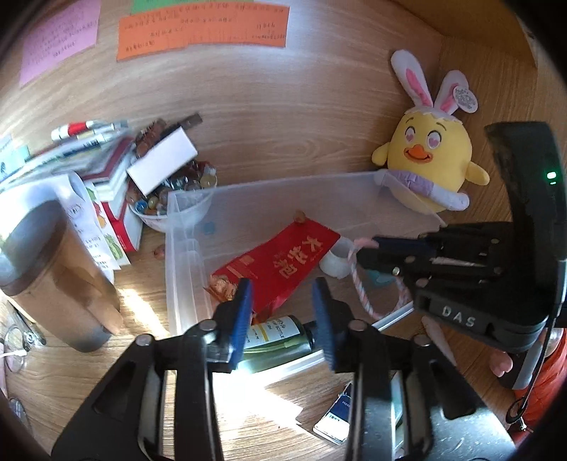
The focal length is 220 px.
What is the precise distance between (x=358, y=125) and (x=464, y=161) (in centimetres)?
18.8

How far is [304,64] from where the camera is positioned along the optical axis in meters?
0.231

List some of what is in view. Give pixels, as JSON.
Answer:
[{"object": "bin", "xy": [184, 248]}]

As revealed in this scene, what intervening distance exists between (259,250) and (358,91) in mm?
286

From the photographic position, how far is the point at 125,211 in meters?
0.184

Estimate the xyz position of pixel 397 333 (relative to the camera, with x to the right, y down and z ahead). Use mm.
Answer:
(110, 101, 175)

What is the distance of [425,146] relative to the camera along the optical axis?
0.257m

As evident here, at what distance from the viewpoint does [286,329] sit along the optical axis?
13.0 cm

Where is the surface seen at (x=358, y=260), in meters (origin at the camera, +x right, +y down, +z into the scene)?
(0.059, 0.025, 0.166)

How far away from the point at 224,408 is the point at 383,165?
0.421 m

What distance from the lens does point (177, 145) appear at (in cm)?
18.5

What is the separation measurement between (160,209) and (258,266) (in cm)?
11.7

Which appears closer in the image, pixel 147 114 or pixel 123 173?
pixel 123 173

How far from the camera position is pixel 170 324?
92 mm

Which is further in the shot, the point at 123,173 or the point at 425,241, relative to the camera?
the point at 123,173

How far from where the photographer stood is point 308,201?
23.8cm

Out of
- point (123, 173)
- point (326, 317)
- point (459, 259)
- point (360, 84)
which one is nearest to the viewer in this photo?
point (326, 317)

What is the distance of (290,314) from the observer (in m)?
0.187
